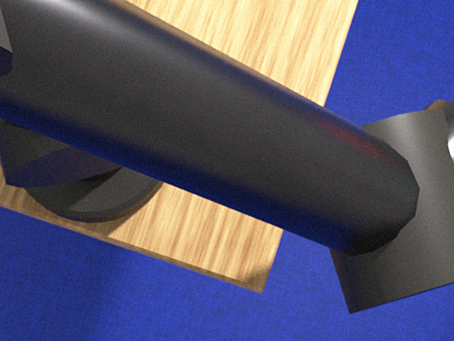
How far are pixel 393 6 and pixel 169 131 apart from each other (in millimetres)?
1268

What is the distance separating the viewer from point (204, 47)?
20.22 inches

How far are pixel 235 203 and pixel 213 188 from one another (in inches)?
0.96

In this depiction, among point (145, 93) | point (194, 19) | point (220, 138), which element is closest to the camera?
point (145, 93)

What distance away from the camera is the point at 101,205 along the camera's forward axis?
763mm

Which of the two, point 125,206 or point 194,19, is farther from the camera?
point 194,19

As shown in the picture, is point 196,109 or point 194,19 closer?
point 196,109

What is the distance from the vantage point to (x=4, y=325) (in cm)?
159.3

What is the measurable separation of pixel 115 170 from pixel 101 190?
0.019 m

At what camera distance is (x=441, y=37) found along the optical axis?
1686mm

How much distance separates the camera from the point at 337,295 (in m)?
1.608

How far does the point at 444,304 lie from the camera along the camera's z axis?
1607 millimetres

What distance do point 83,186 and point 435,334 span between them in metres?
0.965

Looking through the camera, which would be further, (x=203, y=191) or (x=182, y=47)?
(x=203, y=191)

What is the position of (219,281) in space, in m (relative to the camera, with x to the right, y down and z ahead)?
(-0.011, 0.171, 1.609)

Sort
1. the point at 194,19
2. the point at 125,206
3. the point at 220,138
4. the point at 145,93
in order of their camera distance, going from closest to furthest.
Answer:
the point at 145,93
the point at 220,138
the point at 125,206
the point at 194,19

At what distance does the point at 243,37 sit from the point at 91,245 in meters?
0.853

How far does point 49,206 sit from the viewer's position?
2.509 feet

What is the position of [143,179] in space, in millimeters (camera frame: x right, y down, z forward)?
(-61, 7, 767)

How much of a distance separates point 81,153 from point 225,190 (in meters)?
0.110

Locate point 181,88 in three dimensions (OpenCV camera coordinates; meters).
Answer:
(-0.021, -0.038, 0.484)

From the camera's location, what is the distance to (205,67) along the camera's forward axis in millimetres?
499

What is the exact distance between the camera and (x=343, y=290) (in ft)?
2.136
